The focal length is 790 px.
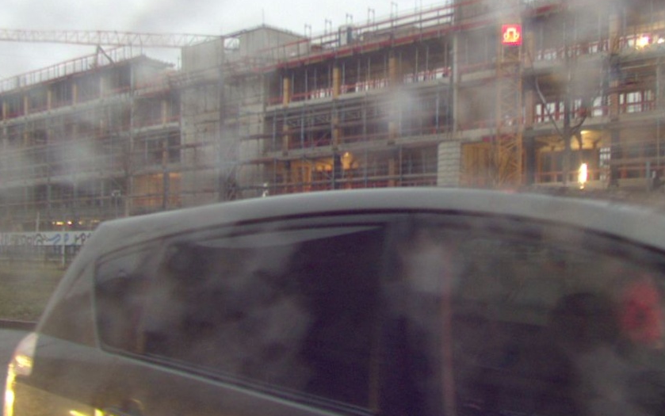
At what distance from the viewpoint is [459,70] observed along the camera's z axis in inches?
2110

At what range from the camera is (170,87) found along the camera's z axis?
236ft

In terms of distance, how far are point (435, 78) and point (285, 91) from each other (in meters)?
13.2

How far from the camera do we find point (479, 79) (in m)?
52.3

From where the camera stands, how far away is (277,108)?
64.9 meters

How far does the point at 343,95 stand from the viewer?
6036cm

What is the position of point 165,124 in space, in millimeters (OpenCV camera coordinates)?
(-15854, -7650, 74983)

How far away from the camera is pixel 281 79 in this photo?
66630 mm

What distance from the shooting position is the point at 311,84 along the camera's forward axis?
228ft

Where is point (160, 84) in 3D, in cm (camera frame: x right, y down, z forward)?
(-1653, -1151, 7600)

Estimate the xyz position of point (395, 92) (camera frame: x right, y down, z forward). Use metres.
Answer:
(4.57, -8.04, 56.91)

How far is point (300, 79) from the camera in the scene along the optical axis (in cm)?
6661

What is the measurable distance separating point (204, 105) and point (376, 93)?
19.8m

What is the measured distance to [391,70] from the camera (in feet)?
188
